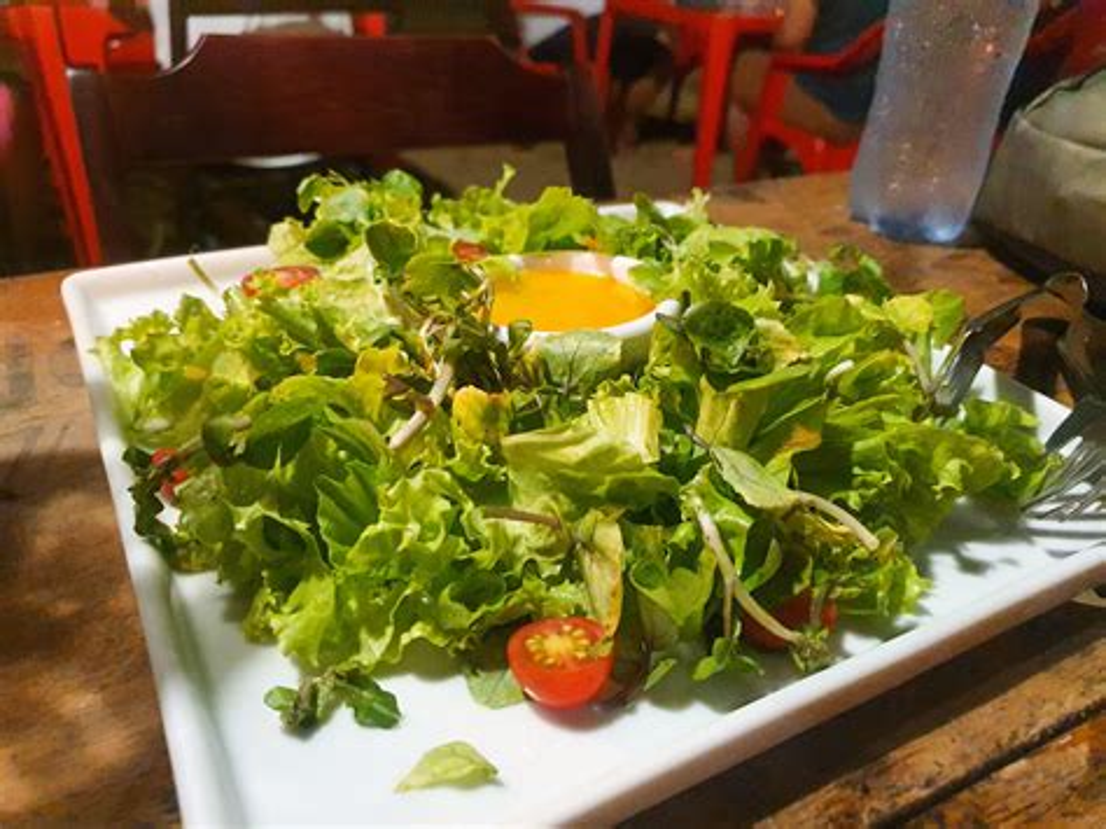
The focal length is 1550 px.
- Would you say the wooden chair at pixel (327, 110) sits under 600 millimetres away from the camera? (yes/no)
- No.
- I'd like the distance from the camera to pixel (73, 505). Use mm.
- 793 millimetres.
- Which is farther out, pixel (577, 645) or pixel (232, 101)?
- Pixel (232, 101).
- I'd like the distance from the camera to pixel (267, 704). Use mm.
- 667 millimetres.
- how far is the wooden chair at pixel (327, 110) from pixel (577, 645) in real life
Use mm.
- 691 millimetres.
